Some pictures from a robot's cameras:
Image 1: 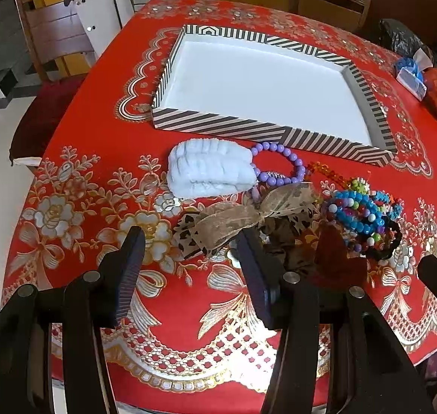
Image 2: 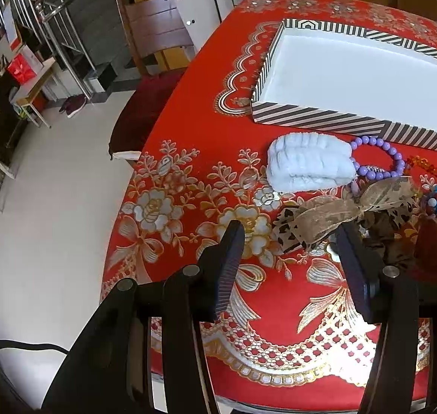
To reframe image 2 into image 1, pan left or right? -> right
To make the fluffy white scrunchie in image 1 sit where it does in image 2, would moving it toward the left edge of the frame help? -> no
